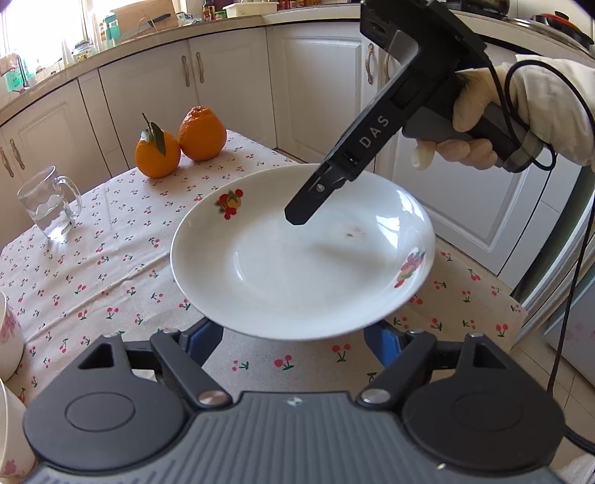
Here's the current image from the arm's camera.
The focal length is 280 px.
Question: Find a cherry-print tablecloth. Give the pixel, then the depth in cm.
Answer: 93,268, 27.0 centimetres

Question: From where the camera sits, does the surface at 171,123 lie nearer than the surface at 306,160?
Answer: Yep.

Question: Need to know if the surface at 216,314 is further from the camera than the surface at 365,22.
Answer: Nope.

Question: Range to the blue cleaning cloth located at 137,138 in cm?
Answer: Not in the image.

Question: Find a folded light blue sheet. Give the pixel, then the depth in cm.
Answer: Not visible.

